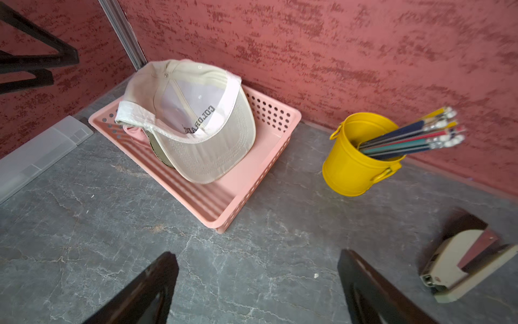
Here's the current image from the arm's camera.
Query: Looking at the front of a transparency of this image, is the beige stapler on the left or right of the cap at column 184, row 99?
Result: right
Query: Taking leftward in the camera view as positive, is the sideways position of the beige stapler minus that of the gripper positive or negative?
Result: negative
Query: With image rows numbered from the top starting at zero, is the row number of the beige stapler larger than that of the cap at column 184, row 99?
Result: yes
